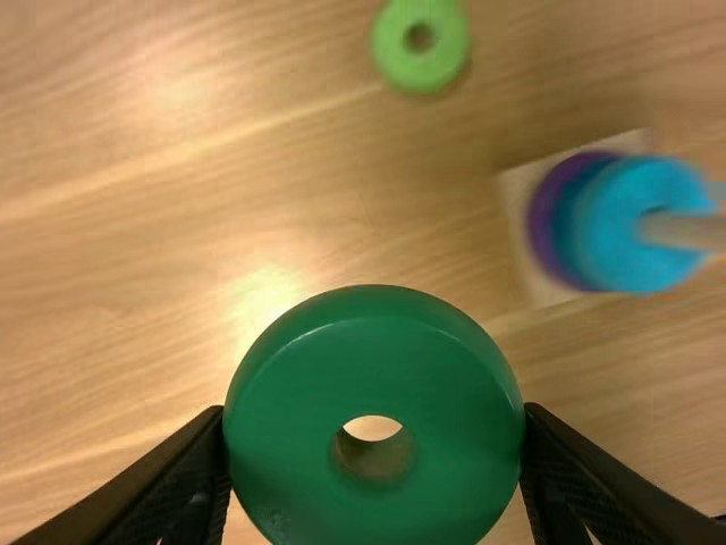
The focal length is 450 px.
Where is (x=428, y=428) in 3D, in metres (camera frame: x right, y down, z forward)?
(0.011, 0.027, 0.077)

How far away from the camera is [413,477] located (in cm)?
7.8

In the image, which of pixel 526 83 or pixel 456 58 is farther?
pixel 526 83

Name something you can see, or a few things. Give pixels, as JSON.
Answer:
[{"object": "dark blue ring", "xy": [579, 215]}, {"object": "dark green ring", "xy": [374, 500]}]

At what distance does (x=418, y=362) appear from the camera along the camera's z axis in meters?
0.07

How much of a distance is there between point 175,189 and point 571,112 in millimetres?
242

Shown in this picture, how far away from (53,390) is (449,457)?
309mm

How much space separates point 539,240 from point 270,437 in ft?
0.66

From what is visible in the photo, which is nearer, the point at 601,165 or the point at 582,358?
the point at 601,165

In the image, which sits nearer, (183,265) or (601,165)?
(601,165)

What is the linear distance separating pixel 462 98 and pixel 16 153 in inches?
10.52

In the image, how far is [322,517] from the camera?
7.9cm

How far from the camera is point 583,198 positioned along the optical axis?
20.1 centimetres

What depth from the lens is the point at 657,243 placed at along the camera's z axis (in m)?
0.18

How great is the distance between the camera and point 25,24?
0.819ft

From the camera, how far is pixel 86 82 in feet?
0.84

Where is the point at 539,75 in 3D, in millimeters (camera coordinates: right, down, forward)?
(101, -114, 258)

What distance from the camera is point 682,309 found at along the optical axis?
284 mm
